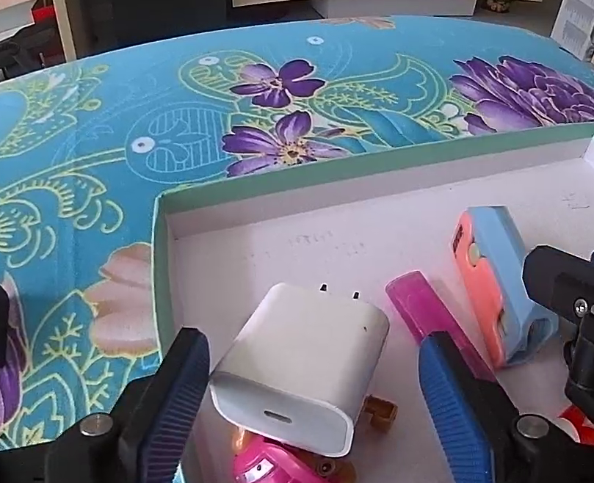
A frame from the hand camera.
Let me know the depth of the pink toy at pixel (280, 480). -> About 11.9 cm.
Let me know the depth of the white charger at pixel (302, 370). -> About 11.5 cm.
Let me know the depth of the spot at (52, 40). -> About 102.2 cm.
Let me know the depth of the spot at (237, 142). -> About 27.1 cm.
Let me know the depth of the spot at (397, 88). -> About 31.3 cm.
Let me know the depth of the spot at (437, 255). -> About 21.7 cm.
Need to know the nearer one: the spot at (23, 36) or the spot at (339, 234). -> The spot at (339, 234).
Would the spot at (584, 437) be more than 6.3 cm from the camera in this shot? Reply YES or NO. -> YES.
